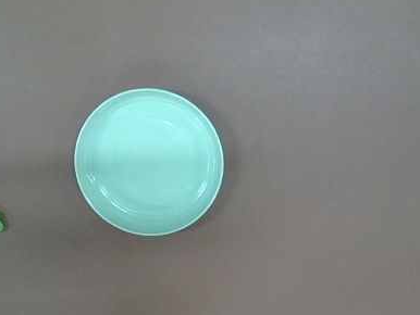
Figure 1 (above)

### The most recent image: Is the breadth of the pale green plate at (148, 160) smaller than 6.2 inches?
no

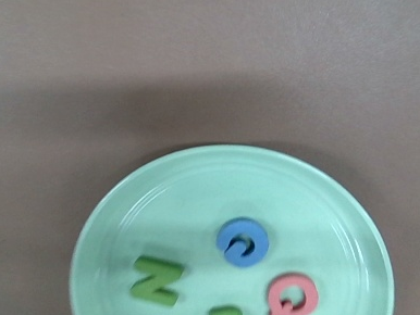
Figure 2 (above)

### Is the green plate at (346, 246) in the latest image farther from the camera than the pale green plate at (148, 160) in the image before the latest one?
no

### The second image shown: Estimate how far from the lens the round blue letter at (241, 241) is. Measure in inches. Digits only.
10.5

